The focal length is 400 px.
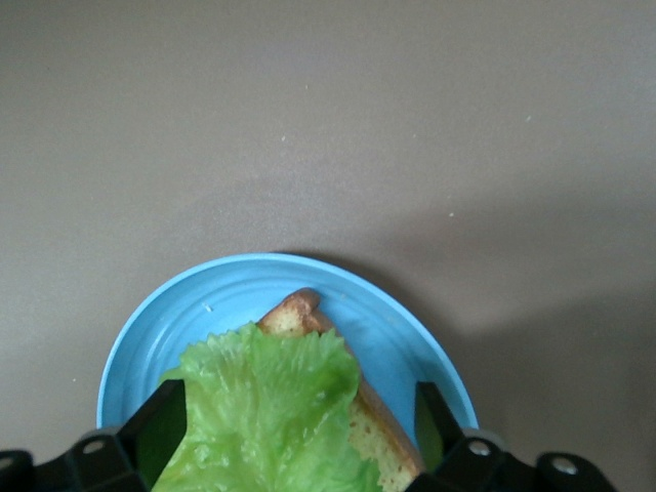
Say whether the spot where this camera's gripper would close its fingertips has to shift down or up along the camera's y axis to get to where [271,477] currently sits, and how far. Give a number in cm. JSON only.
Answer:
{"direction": "down", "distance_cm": 4.7}

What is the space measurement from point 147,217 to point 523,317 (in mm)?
210

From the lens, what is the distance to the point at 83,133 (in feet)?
0.769

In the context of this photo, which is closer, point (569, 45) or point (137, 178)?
point (569, 45)

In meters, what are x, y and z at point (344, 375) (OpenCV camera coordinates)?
(0.007, 0.059, 0.183)

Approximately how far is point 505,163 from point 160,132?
0.607 ft

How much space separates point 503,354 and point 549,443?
0.049 meters

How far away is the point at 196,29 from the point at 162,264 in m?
0.132

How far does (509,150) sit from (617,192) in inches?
2.00

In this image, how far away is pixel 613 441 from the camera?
0.187 m

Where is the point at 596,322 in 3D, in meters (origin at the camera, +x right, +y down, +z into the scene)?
(0.125, 0.035, 0.184)

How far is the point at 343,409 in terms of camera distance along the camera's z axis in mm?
184

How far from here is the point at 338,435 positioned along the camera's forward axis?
18.4 cm

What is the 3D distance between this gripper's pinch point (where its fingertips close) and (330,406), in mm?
25

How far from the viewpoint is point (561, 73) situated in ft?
0.589

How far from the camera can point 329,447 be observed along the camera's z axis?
0.182 m

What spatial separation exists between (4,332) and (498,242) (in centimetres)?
30.8

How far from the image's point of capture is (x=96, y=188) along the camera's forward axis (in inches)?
9.25

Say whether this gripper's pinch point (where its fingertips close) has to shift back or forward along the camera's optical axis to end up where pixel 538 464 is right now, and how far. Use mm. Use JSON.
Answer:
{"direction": "back", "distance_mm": 64}

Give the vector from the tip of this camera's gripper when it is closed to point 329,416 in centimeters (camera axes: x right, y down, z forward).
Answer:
(1.0, 1.8, 1.8)

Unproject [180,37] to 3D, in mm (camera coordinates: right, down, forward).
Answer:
(-82, -116, 217)

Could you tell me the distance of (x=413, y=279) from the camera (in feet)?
0.657

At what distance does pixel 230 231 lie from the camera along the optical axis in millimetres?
219

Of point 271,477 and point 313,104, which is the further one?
point 313,104

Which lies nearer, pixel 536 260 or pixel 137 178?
pixel 536 260
